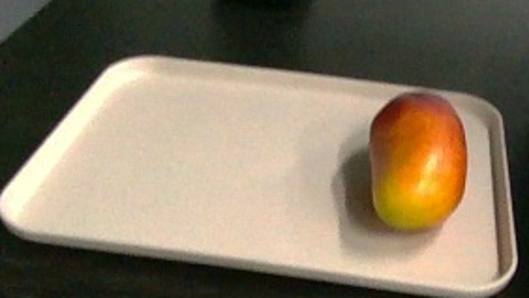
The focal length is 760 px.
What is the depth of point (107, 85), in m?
0.56
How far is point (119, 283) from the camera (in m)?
0.41
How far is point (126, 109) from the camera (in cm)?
54.5
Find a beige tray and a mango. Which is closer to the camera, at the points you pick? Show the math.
Beige tray: pixel (229, 165), depth ≈ 49.9 cm
Mango: pixel (417, 137), depth ≈ 44.5 cm
Compare the depths: 44.5 < 49.9
Answer: mango
